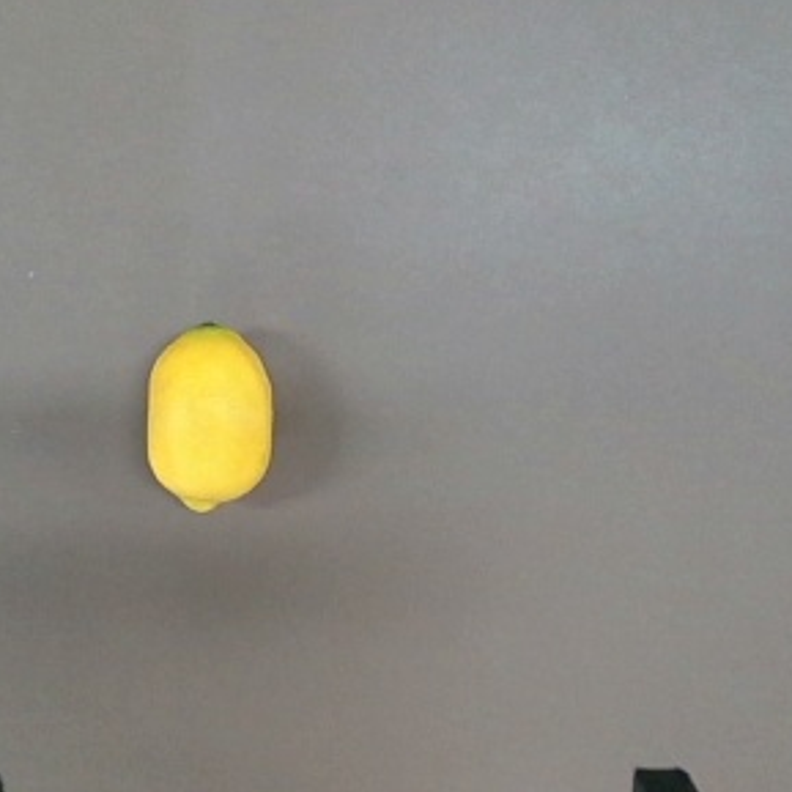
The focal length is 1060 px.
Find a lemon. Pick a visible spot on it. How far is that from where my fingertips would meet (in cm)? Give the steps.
Where the fingertips would meet: at (320, 790), depth ≈ 16.4 cm
Lemon: at (209, 398), depth ≈ 49.7 cm
Forward = object depth - fingertip depth = 49.7 - 16.4 = 33.3 cm
Right of the fingertips ≈ -7.4 cm
Down from the fingertips ≈ -6.2 cm
Total distance = sqrt(forward^2 + right^2 + down^2) = sqrt(33.3^2 + (-7.4)^2 + (-6.2)^2) = 34.7 cm
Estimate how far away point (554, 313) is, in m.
0.546
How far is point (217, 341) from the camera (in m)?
0.508
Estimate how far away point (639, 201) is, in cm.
53.7
